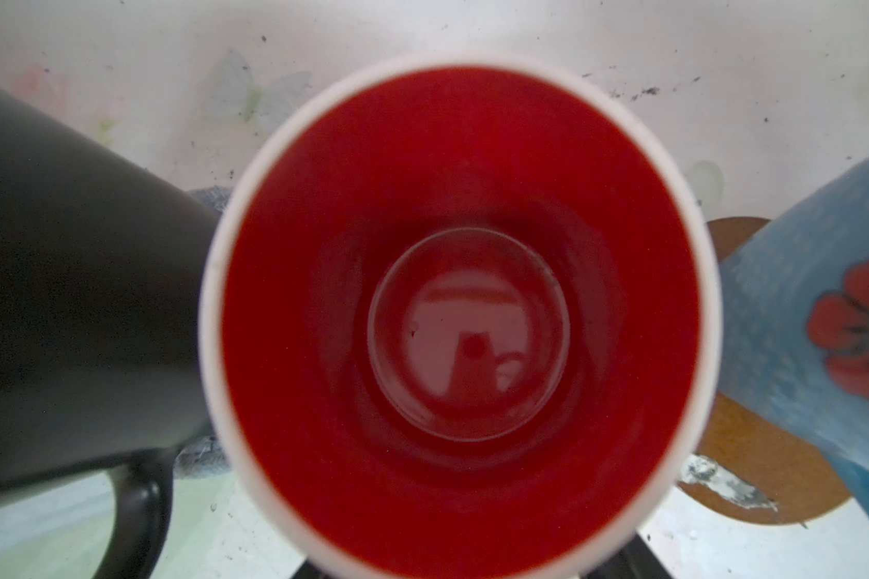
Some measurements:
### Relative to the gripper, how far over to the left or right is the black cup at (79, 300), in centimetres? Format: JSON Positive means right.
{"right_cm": -6.9}

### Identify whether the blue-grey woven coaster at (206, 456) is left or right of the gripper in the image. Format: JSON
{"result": "left"}

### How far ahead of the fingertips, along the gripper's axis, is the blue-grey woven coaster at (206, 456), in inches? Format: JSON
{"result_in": 1.3}

